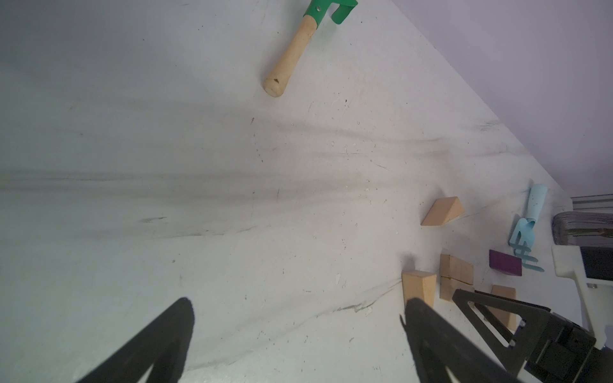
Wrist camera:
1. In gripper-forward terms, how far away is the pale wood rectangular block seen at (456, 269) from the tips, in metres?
Around 0.162 metres forward.
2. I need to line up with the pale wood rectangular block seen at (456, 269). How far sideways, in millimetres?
Roughly 221 millimetres to the right.
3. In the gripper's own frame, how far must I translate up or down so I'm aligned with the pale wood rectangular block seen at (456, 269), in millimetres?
Move 146 millimetres down.
